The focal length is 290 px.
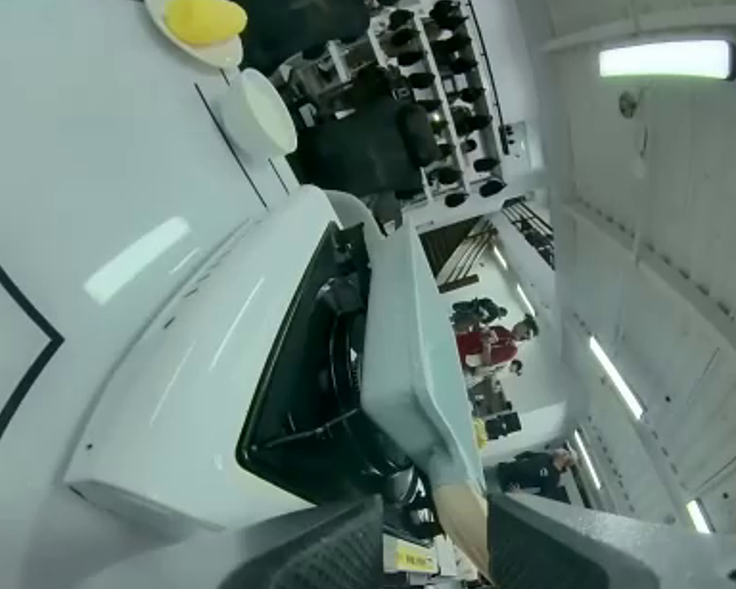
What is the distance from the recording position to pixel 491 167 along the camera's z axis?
2.60 metres

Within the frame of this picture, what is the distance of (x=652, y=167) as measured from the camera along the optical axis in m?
1.61

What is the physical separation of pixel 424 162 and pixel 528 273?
3664 millimetres

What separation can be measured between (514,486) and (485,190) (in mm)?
2926

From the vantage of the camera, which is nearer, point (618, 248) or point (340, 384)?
point (340, 384)

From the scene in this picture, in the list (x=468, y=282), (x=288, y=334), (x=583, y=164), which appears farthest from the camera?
(x=468, y=282)

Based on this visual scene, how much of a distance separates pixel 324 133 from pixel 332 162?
5.67 inches

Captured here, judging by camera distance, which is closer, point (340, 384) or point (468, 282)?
point (340, 384)

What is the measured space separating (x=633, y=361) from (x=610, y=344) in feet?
1.76

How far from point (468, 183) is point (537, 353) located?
9.326 ft

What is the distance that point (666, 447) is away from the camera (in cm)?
180.9

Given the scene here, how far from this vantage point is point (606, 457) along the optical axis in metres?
3.03

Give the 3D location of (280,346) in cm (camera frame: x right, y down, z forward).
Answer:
(-4.2, 2.4, 13.9)

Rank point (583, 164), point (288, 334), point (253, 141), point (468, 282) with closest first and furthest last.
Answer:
1. point (288, 334)
2. point (253, 141)
3. point (583, 164)
4. point (468, 282)

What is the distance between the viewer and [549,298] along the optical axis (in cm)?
393.7

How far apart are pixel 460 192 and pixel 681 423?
3.20m

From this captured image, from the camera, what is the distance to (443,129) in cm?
246.5

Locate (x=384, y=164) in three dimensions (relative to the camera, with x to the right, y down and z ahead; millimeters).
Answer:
(67, -666, 1476)

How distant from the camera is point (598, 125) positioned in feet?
7.07

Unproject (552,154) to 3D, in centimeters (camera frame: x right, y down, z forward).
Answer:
(203.7, -174.3, 290.0)

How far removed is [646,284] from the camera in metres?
2.02

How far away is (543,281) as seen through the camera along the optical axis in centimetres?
407.0

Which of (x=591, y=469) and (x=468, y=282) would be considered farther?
(x=468, y=282)
